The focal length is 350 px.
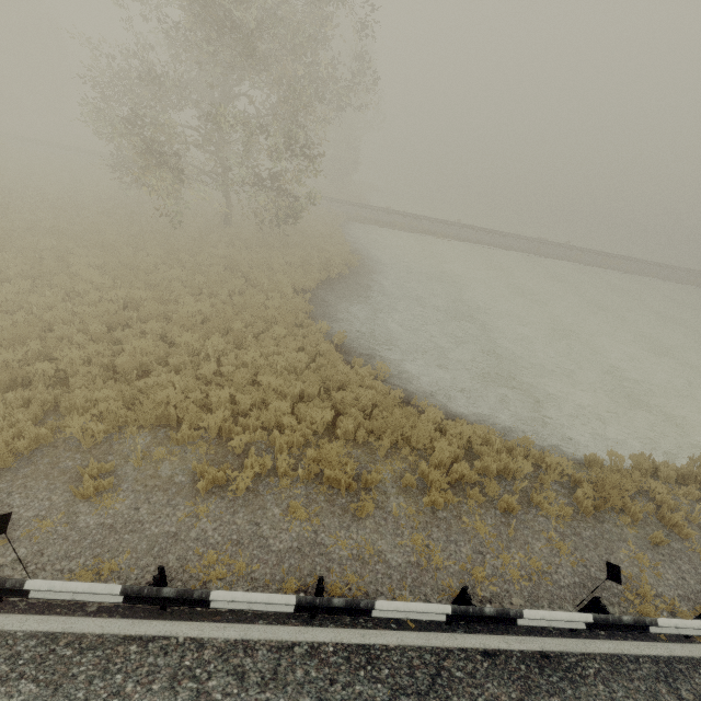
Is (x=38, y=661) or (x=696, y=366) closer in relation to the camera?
(x=38, y=661)

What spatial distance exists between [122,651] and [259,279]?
1214 centimetres

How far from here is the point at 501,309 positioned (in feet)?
62.4

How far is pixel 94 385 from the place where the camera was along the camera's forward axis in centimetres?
777

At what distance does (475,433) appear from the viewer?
9.21 metres

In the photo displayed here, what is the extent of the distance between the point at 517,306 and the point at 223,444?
59.9 feet

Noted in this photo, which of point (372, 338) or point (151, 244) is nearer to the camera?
point (372, 338)

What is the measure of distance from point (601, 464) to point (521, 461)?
290cm

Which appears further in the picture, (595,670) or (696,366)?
(696,366)

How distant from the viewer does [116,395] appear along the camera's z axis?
7.71m

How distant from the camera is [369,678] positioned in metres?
4.39

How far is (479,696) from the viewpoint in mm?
4438

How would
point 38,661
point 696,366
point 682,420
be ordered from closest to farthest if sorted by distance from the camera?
point 38,661
point 682,420
point 696,366

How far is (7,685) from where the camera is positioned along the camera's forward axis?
3791 mm

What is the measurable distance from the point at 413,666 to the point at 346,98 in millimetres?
20412

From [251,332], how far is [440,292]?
11.5 m

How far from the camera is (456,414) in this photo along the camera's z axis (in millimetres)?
10023

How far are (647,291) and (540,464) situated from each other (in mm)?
31948

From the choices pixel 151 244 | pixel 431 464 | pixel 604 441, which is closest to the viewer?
pixel 431 464
